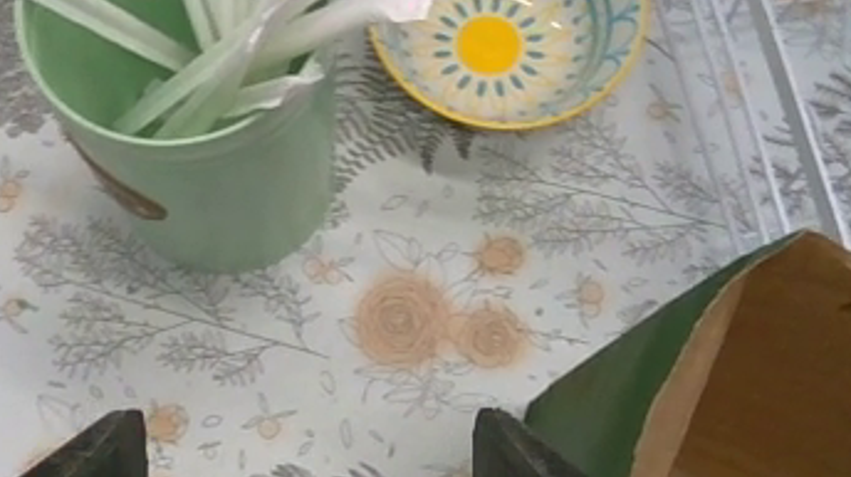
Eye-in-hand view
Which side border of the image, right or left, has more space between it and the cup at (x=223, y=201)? right
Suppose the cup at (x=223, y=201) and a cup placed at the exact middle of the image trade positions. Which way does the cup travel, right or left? left
